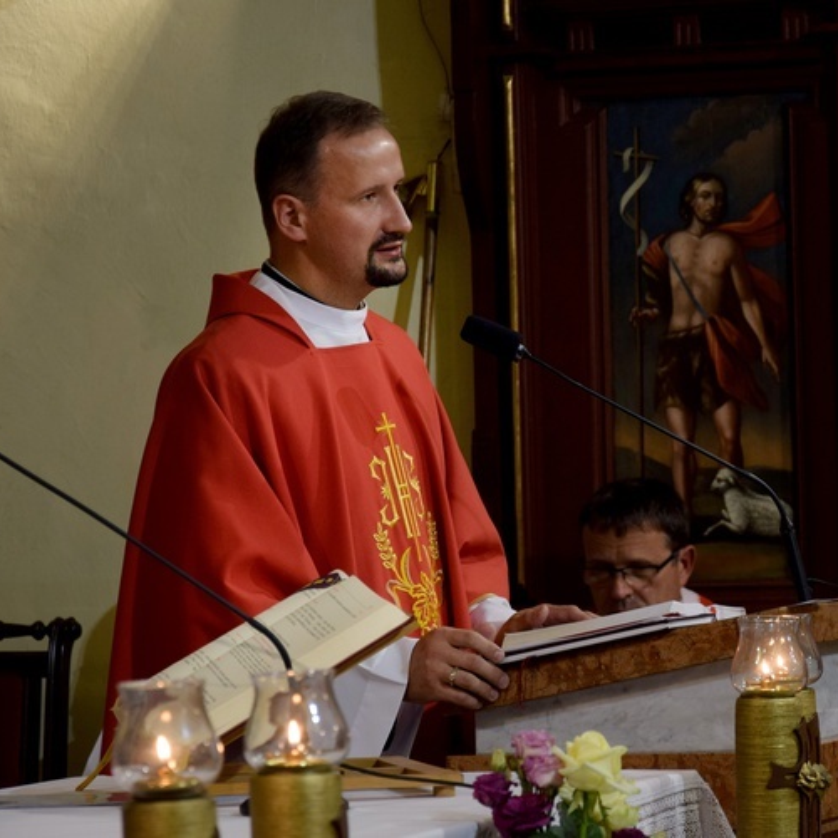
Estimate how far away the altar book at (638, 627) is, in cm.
555.5
